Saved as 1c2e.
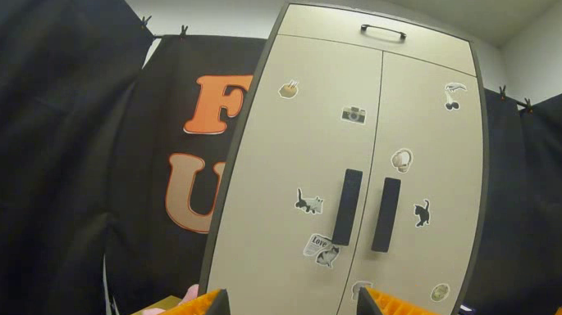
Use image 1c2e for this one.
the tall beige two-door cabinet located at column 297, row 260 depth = 43.6 cm
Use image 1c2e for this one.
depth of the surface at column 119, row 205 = 85.6 cm
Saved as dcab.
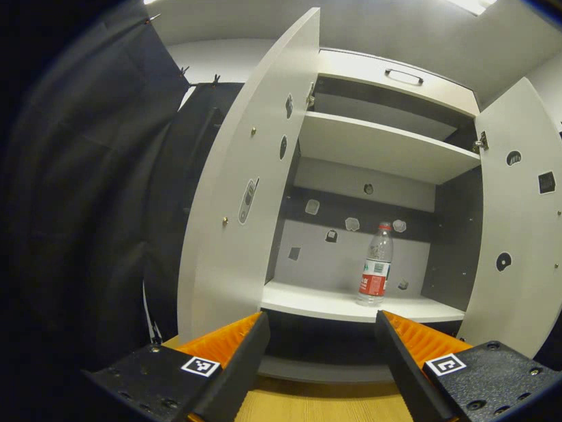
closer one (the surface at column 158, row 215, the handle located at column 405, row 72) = the handle located at column 405, row 72
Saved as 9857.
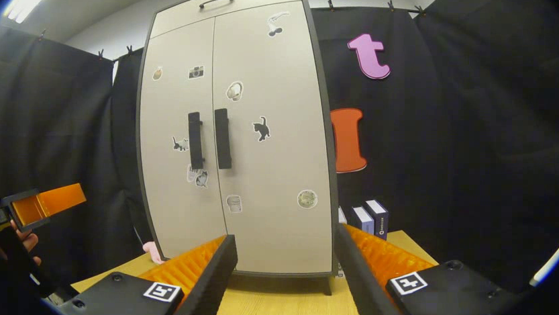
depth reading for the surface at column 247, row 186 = 47.8 cm
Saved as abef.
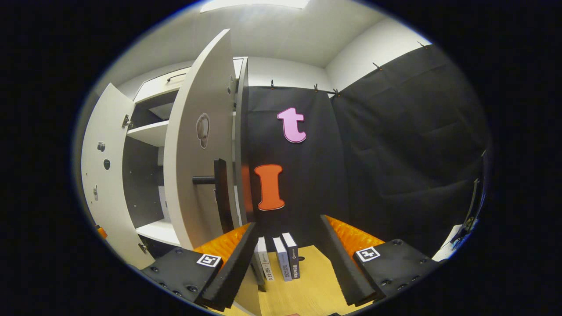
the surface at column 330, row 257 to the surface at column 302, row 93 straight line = 119.7 cm
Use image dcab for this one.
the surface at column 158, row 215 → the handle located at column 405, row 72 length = 102.4 cm
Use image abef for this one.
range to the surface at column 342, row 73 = 128.3 cm
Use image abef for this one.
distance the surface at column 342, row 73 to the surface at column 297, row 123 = 119.0 cm
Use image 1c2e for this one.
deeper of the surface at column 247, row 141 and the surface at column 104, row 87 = the surface at column 104, row 87
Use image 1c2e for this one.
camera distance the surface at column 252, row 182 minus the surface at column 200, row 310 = 36.8 cm
